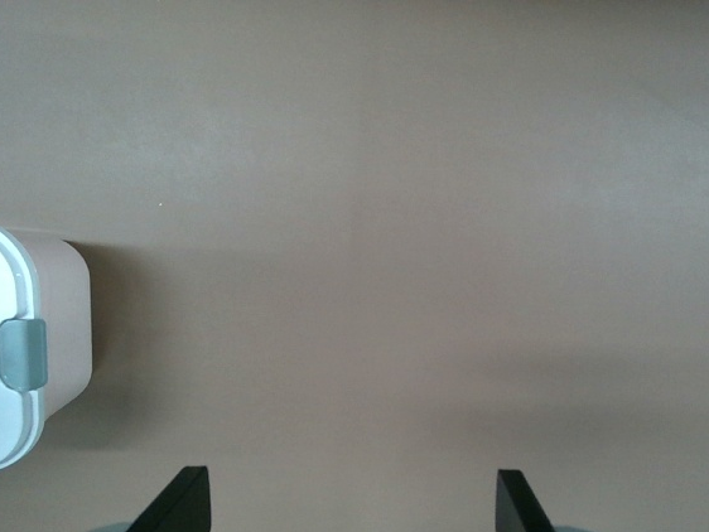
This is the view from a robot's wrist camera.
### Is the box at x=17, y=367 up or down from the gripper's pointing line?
down

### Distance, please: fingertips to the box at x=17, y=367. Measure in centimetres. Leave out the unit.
41.8

